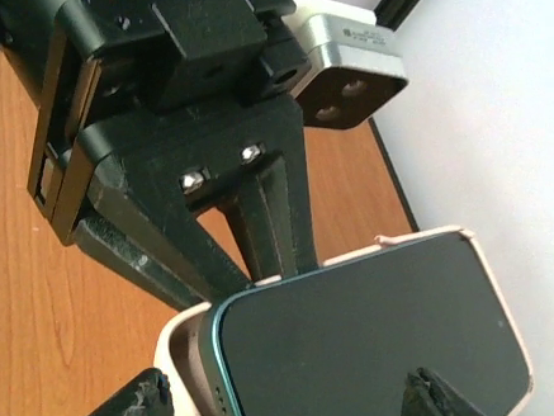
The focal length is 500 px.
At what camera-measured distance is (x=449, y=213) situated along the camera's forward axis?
567 millimetres

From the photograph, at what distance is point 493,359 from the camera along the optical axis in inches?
7.25

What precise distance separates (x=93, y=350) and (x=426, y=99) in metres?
0.466

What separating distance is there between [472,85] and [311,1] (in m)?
0.425

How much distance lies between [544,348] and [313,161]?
0.298 m

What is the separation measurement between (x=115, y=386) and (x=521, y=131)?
43.3 cm

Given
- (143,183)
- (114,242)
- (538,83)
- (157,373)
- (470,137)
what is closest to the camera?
(157,373)

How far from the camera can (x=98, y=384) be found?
33.8 cm

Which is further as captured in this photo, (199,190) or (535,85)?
(535,85)

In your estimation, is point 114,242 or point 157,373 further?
point 114,242

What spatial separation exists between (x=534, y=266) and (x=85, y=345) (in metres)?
0.405

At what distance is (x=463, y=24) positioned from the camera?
55.9 cm

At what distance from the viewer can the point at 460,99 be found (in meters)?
0.558

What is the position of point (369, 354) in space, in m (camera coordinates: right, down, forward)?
(0.027, 0.042, 0.143)

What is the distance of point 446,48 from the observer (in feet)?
1.902

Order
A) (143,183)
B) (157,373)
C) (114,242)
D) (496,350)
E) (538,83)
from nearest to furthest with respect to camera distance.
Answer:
1. (157,373)
2. (143,183)
3. (114,242)
4. (496,350)
5. (538,83)

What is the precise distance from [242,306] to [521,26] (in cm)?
49.6

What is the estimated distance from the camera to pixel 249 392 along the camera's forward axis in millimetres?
112

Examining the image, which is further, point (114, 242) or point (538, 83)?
point (538, 83)

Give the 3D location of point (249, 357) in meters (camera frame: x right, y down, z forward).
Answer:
(-0.007, 0.035, 0.116)

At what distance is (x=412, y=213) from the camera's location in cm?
61.2

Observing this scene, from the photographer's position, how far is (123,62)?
112 mm

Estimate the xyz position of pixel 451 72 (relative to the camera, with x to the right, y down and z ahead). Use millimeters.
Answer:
(202, -155, 571)
